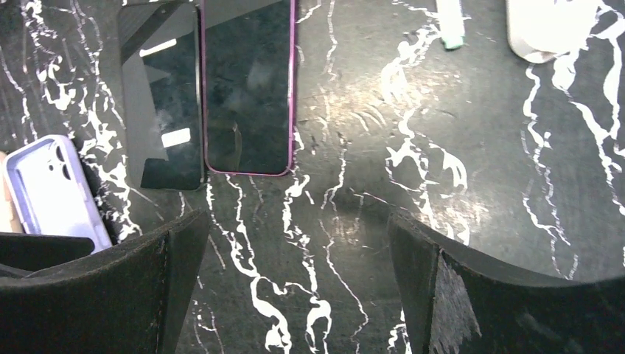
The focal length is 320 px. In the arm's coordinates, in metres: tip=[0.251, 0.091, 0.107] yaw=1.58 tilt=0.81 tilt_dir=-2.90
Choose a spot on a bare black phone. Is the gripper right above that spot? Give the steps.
Bare black phone: pixel (166, 110)
Spot straight below the gripper: (330, 191)
Gap right in the picture ≈ -0.133 m
Gap up in the picture ≈ 0.064 m
Picture right, in the arm's axes = (cos(yaw), sin(yaw)) = (cos(1.58), sin(1.58)) = (-0.009, 1.000)
Picture up, in the arm's axes = (-sin(yaw), cos(yaw)) = (-1.000, -0.009)
Move = gap right · picture right + gap up · picture up = -0.133 · (-0.009, 1.000) + 0.064 · (-1.000, -0.009) = (-0.063, -0.134) m
New position = tip + move = (0.251, 0.091) + (-0.063, -0.134) = (0.188, -0.043) m
Length of the move = √((-0.063)² + (-0.134)²) = 0.148 m
Lined up (within 0.02 m)? 0.148 ≥ 0.02, so no
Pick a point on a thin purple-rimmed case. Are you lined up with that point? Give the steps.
Thin purple-rimmed case: pixel (247, 85)
Spot straight below the gripper: (330, 191)
Gap right in the picture ≈ -0.061 m
Gap up in the picture ≈ 0.081 m
Picture right, in the arm's axes = (cos(yaw), sin(yaw)) = (cos(1.58), sin(1.58)) = (-0.009, 1.000)
Picture up, in the arm's axes = (-sin(yaw), cos(yaw)) = (-1.000, -0.009)
Move = gap right · picture right + gap up · picture up = -0.061 · (-0.009, 1.000) + 0.081 · (-1.000, -0.009) = (-0.080, -0.062) m
New position = tip + move = (0.251, 0.091) + (-0.080, -0.062) = (0.171, 0.029) m
Length of the move = √((-0.080)² + (-0.062)²) = 0.101 m
Lined up (within 0.02 m)? 0.101 ≥ 0.02, so no
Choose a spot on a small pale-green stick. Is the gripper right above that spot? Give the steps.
Small pale-green stick: pixel (449, 22)
Spot straight below the gripper: (330, 191)
Gap right in the picture ≈ 0.080 m
Gap up in the picture ≈ 0.113 m
Picture right, in the arm's axes = (cos(yaw), sin(yaw)) = (cos(1.58), sin(1.58)) = (-0.009, 1.000)
Picture up, in the arm's axes = (-sin(yaw), cos(yaw)) = (-1.000, -0.009)
Move = gap right · picture right + gap up · picture up = 0.080 · (-0.009, 1.000) + 0.113 · (-1.000, -0.009) = (-0.114, 0.079) m
New position = tip + move = (0.251, 0.091) + (-0.114, 0.079) = (0.137, 0.170) m
Length of the move = √((-0.114)² + 0.079²) = 0.139 m
Lined up (within 0.02 m)? 0.139 ≥ 0.02, so no
